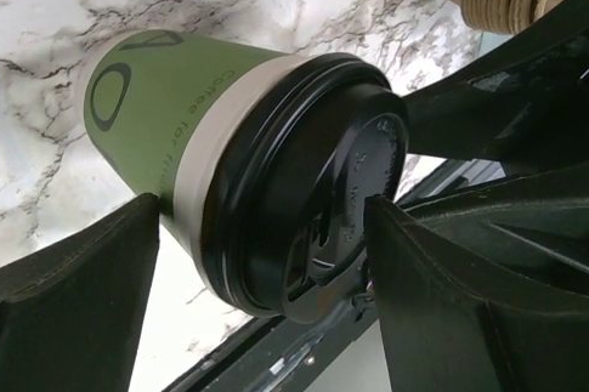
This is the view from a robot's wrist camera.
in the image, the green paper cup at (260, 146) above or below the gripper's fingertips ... above
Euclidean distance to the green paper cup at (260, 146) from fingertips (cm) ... 3.0
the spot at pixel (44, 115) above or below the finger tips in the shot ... above
